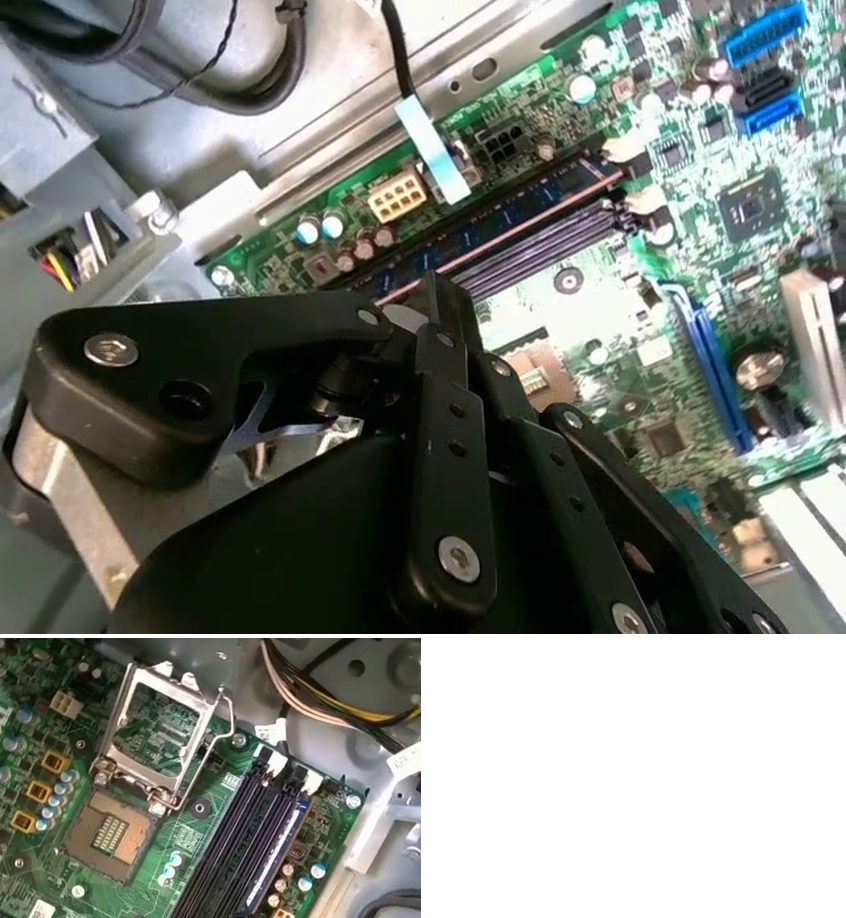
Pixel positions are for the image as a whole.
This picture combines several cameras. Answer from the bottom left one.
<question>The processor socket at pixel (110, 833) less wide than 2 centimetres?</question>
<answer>no</answer>
